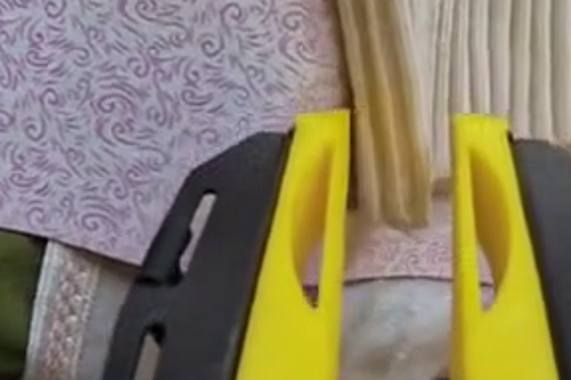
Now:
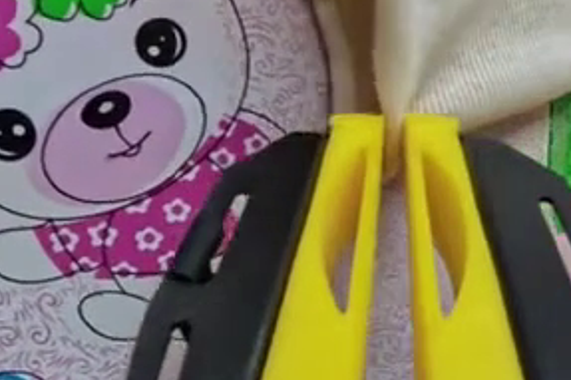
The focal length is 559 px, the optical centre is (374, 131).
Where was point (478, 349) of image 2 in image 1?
moved
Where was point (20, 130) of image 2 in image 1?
out of view
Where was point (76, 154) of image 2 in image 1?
out of view
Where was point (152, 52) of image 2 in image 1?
out of view
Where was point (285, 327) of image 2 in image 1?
moved
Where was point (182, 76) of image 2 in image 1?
out of view
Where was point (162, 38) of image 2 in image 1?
out of view
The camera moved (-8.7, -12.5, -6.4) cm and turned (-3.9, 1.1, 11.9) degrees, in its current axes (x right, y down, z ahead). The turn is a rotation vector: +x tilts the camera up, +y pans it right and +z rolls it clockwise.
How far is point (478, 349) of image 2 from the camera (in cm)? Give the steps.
Match in image 1: it moved, so can't triangulate
Depth by eye: about 7.4 cm
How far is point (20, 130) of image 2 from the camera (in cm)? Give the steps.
Match in image 1: out of view, so can't triangulate
Depth by eye: about 14.0 cm
